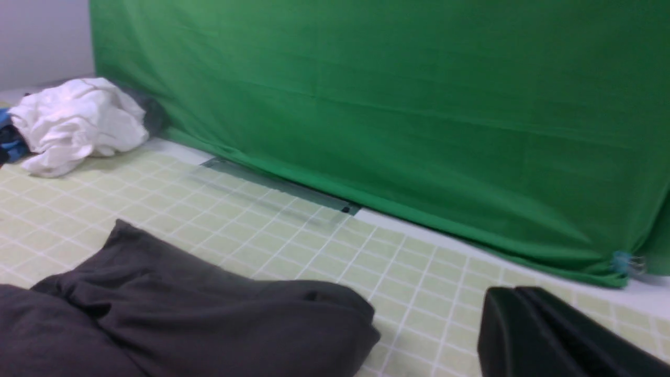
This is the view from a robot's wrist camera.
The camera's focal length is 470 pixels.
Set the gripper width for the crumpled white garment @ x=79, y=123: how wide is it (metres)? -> 0.199
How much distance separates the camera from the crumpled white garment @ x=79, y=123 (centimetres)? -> 77.9
